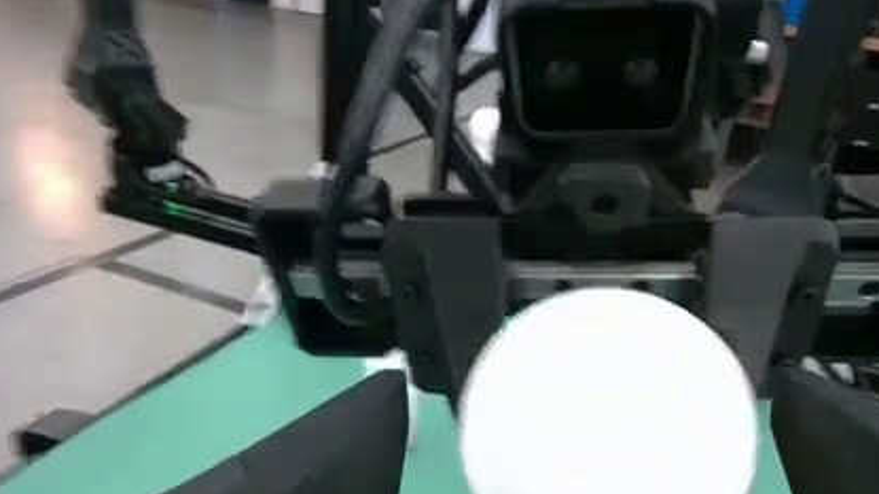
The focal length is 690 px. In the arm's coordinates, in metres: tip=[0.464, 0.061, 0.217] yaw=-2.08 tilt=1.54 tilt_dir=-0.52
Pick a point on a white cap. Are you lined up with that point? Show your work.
White cap: pixel (608, 437)
Spot straight below the gripper: (588, 392)
Offset right in the image ≈ 0.001 m
Offset up in the image ≈ -0.013 m
Image right, in the arm's axes = (cos(yaw), sin(yaw)) = (cos(-2.08), sin(-2.08)) = (-0.487, -0.873)
Image up, in the arm's axes = (-sin(yaw), cos(yaw)) = (0.873, -0.487)
Move = offset right * image right + offset up * image up = 0.001 * (-0.487, -0.873) + (-0.013) * (0.873, -0.487) = (-0.012, 0.005) m
New position = tip + move = (0.464, 0.061) + (-0.012, 0.005) = (0.452, 0.066) m
Distance to move = sqrt((-0.012)^2 + 0.005^2) = 0.013 m
Lined up (within 0.02 m)? 0.013 < 0.02, so yes
